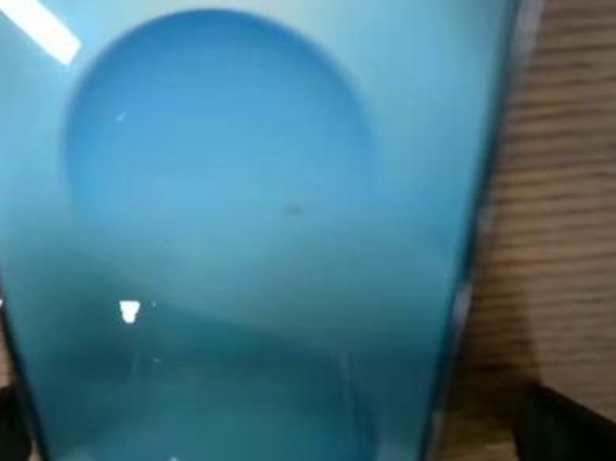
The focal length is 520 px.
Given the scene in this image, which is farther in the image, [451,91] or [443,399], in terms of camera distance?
[443,399]

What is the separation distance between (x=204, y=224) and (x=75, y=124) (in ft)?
0.073

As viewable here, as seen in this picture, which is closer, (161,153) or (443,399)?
(161,153)

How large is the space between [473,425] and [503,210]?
0.046 meters

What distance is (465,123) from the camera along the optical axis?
71mm

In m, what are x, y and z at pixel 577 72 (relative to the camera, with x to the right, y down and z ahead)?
(0.036, -0.021, 0.072)

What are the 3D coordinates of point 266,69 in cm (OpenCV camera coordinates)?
(-0.5, -2.1, 6.6)

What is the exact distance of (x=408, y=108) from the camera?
6.9cm

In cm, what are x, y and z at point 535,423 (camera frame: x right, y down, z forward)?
(4.0, 3.4, 9.2)

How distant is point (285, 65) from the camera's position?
2.58 inches

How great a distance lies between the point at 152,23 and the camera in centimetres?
6.3

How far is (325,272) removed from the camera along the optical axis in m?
0.079

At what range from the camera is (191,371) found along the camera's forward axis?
8.5cm

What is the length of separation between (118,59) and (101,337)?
0.045 m

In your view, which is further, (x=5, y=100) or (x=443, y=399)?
(x=443, y=399)

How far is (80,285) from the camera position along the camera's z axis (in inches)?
3.10

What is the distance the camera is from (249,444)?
92mm

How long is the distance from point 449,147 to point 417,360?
0.037 meters

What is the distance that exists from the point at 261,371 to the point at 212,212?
0.029 metres

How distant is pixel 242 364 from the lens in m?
0.085
